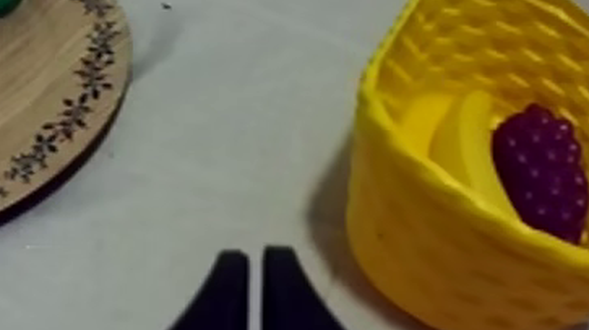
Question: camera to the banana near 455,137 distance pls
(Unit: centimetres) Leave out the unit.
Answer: 38.8

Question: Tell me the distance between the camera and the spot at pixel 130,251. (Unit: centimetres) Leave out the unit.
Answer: 30.7

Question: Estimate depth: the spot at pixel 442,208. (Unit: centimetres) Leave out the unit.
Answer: 24.8

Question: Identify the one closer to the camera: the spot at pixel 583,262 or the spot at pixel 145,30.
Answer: spot at pixel 583,262

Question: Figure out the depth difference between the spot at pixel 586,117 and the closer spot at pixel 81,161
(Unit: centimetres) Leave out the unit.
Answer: 7.0

